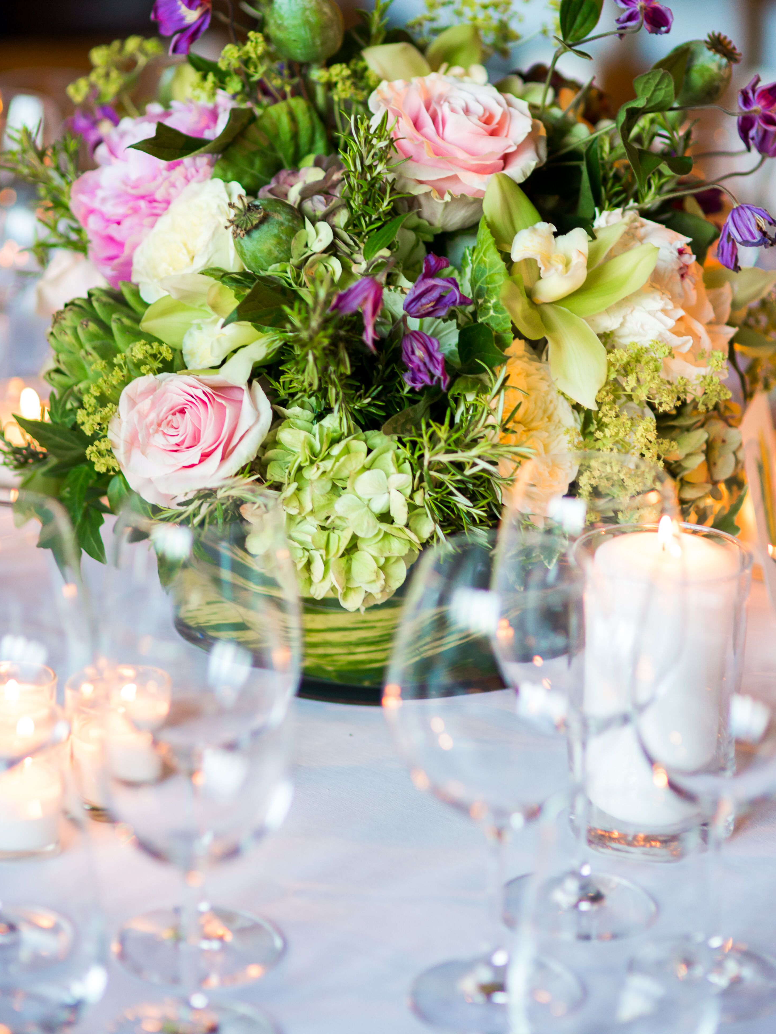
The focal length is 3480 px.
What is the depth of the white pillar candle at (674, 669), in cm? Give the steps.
Endpoints: (662, 520), (670, 856)
True span ≈ 15.2 cm
Span in the image = sqrt((670 - 662)^2 + (856 - 520)^2) = 336 px
Distance from the camera = focal length * true span / span in the image = 3480 * 15.2 / 336 = 157.4 cm
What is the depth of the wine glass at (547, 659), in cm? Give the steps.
Endpoints: (590, 450), (563, 938)
True span ≈ 22.3 cm
Span in the image = sqrt((590 - 563)^2 + (938 - 450)^2) = 489 px
Distance from the camera = focal length * true span / span in the image = 3480 * 22.3 / 489 = 158.7 cm
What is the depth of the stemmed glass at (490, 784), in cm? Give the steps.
Endpoints: (455, 535), (503, 1033)
True span ≈ 22.2 cm
Span in the image = sqrt((503 - 455)^2 + (1033 - 535)^2) = 500 px
Distance from the camera = focal length * true span / span in the image = 3480 * 22.2 / 500 = 154.5 cm
